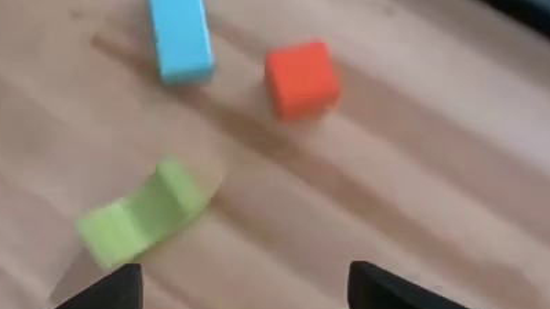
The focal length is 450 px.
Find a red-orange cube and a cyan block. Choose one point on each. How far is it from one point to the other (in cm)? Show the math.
Red-orange cube: at (299, 69), depth ≈ 22.4 cm
Cyan block: at (186, 60), depth ≈ 24.4 cm
Offset across the image ≈ 5.9 cm
Depth offset = 24.4 − 22.4 = 2.0 cm
Distance = √(offset across the image² + depth offset²) = √(5.9² + 2.0²) = 6.2 cm
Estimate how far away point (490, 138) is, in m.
0.243
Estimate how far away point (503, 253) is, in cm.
23.7
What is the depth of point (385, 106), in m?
0.249
